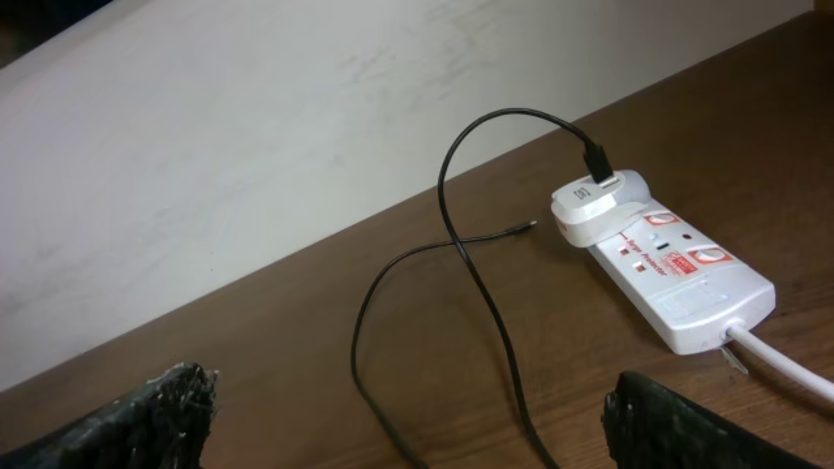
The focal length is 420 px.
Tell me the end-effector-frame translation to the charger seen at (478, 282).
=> right by 5.8 cm, then down by 13.1 cm, then forward by 26.4 cm
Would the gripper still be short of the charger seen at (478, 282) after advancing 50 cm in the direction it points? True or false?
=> false
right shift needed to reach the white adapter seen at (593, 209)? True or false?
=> true
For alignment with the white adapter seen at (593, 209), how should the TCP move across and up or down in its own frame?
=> right by 13.5 cm, then down by 4.5 cm
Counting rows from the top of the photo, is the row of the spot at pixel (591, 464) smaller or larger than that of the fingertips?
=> larger
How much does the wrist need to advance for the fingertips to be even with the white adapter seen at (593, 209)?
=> 22.8 cm
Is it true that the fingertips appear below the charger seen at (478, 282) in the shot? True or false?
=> true
